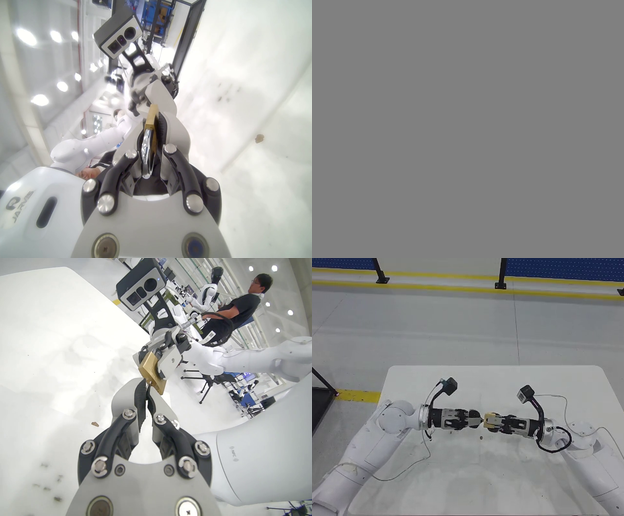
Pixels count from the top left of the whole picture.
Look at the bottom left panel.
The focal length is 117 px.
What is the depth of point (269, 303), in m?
3.473
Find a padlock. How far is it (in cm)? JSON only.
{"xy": [152, 371], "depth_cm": 12.9}
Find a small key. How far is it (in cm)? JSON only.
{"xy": [149, 384], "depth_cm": 13.1}
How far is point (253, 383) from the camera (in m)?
4.449
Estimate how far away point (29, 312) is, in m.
0.233
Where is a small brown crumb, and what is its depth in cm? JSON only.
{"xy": [95, 424], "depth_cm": 22.0}
